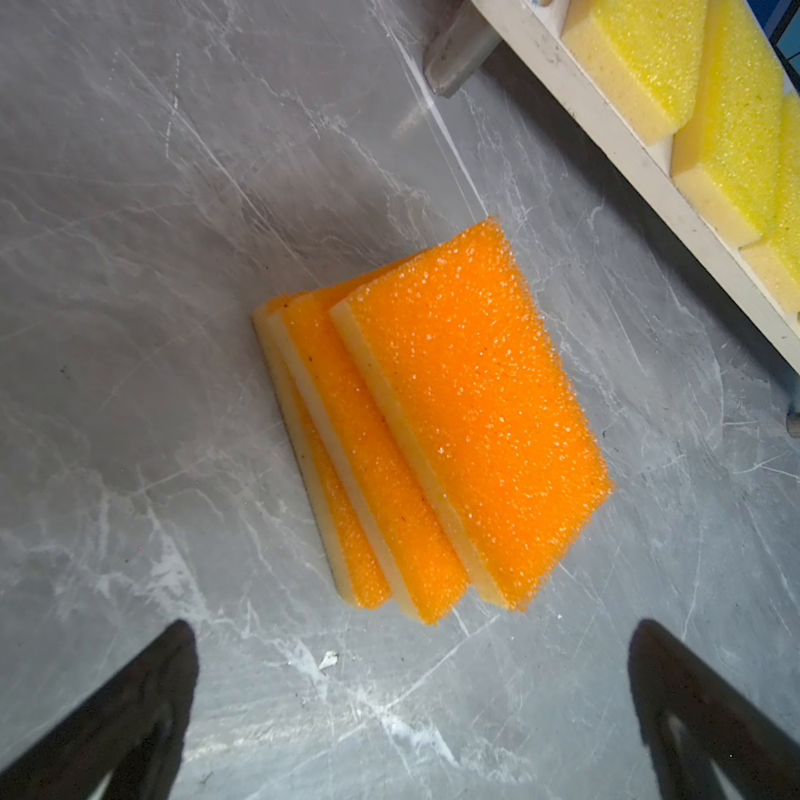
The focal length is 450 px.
1. Imagine a barrier running down the right edge of the frame. Which would be nearer to it sideways, the orange-topped sponge seen at <442, 329> or the yellow sponge seen at <633, 43>?
the yellow sponge
2. If a robot sorting these two by position mixed up its rule and ordered them left-to-right instead of right-to-left, which comes first, the orange-topped sponge seen at <442, 329> or the yellow sponge seen at <633, 43>?
the orange-topped sponge
3. If the robot collected items in top-down order as shown in the photo, which of the yellow sponge seen at <633, 43> or the orange sponge seen at <425, 571> would be collected earlier?
the yellow sponge
